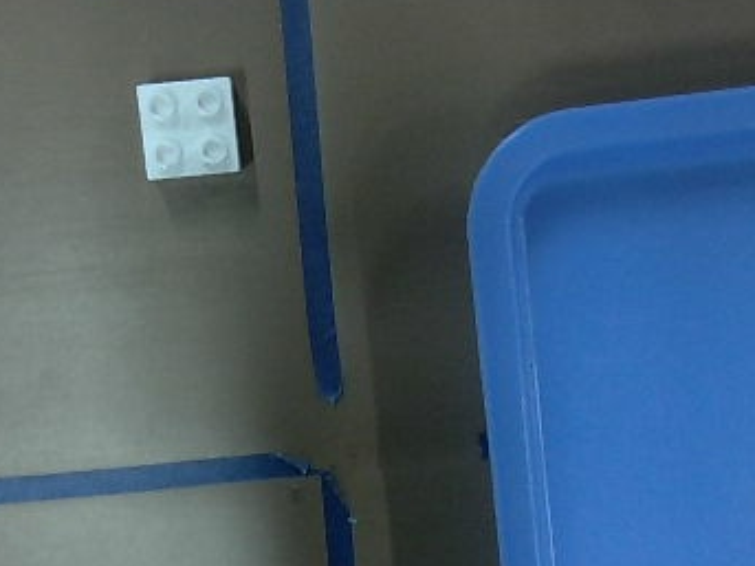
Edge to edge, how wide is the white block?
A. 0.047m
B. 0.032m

B.

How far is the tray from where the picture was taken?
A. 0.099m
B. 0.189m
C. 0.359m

C.

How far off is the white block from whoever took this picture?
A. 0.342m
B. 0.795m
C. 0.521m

A.

